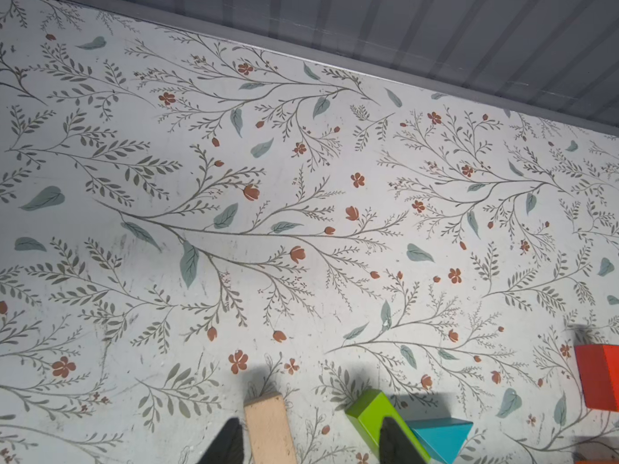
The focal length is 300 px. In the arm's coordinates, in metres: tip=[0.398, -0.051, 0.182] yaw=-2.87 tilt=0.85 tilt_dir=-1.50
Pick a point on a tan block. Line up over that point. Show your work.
Tan block: at (272, 447)
Where the gripper would land: (269, 403)
Offset right in the image ≈ 0.003 m
Offset up in the image ≈ -0.026 m
Image right, in the arm's axes = (cos(yaw), sin(yaw)) = (cos(-2.87), sin(-2.87)) = (-0.963, -0.268)
Image up, in the arm's axes = (-sin(yaw), cos(yaw)) = (0.268, -0.963)
Move = offset right · image right + offset up · image up = 0.003 · (-0.963, -0.268) + (-0.026) · (0.268, -0.963) = (-0.010, 0.024) m
Goal = tip + move = (0.398, -0.051) + (-0.010, 0.024) = (0.388, -0.027) m
Length of the move = √((-0.010)² + 0.024²) = 0.026 m
Lined up before the move (within 0.02 m)? 0.026 ≥ 0.02, so no
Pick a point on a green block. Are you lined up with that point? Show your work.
Green block: at (371, 412)
Where the gripper would land: (269, 403)
Offset right in the image ≈ 0.078 m
Offset up in the image ≈ -0.006 m
Image right, in the arm's axes = (cos(yaw), sin(yaw)) = (cos(-2.87), sin(-2.87)) = (-0.963, -0.268)
Image up, in the arm's axes = (-sin(yaw), cos(yaw)) = (0.268, -0.963)
Move = offset right · image right + offset up · image up = 0.078 · (-0.963, -0.268) + (-0.006) · (0.268, -0.963) = (-0.077, -0.015) m
Goal = tip + move = (0.398, -0.051) + (-0.077, -0.015) = (0.321, -0.066) m
Length of the move = √((-0.077)² + (-0.015)²) = 0.078 m
Lined up (within 0.02 m)? 0.078 ≥ 0.02, so no
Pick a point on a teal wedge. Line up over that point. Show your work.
Teal wedge: at (441, 437)
Where the gripper would land: (269, 403)
Offset right in the image ≈ 0.136 m
Offset up in the image ≈ -0.024 m
Image right, in the arm's axes = (cos(yaw), sin(yaw)) = (cos(-2.87), sin(-2.87)) = (-0.963, -0.268)
Image up, in the arm's axes = (-sin(yaw), cos(yaw)) = (0.268, -0.963)
Move = offset right · image right + offset up · image up = 0.136 · (-0.963, -0.268) + (-0.024) · (0.268, -0.963) = (-0.137, -0.013) m
Goal = tip + move = (0.398, -0.051) + (-0.137, -0.013) = (0.261, -0.064) m
Length of the move = √((-0.137)² + (-0.013)²) = 0.138 m
Lined up before the move (within 0.02 m)? 0.138 ≥ 0.02, so no
